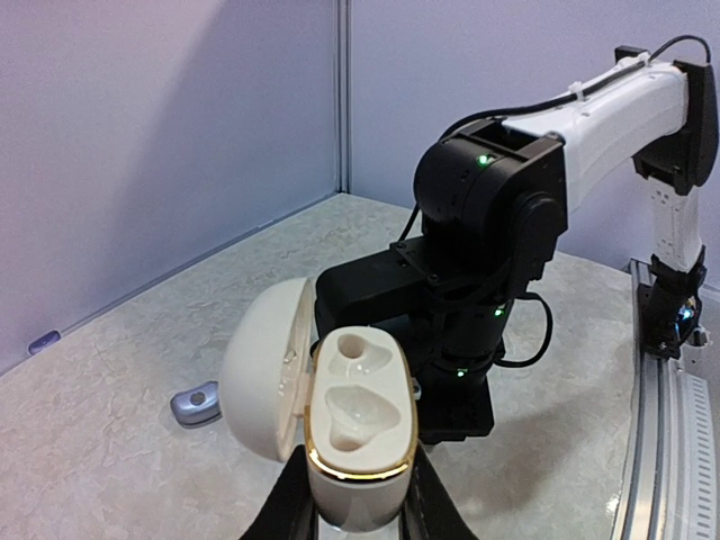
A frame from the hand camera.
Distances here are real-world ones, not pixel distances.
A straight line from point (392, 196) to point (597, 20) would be 25.0 inches long.
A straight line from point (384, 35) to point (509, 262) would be 31.2 inches long.
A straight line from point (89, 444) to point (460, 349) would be 15.4 inches long.
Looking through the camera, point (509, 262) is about 7.1 inches away.
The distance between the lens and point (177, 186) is 24.0 inches.
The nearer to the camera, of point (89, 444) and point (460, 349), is point (460, 349).
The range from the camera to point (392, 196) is 37.7 inches.
